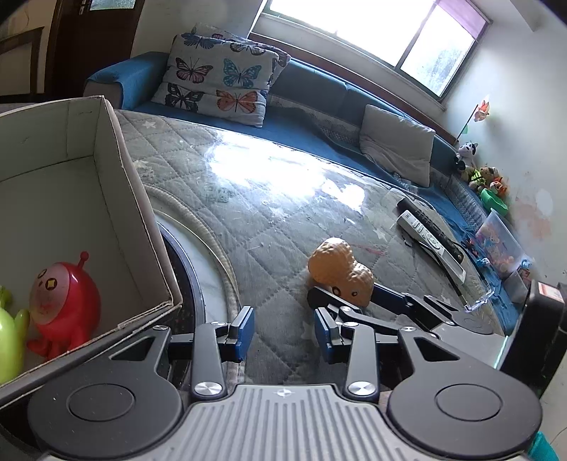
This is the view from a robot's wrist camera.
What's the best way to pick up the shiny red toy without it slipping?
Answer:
Grip it gently around the middle of its rounded body, since its surface looks smooth and shiny.
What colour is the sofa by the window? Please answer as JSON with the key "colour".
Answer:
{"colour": "blue"}
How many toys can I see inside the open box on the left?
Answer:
Two toys
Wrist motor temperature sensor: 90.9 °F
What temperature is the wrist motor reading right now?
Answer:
The wrist motor is reading 90.9 °F.
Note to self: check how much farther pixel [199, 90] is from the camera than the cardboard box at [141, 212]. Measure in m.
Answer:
1.00 m.
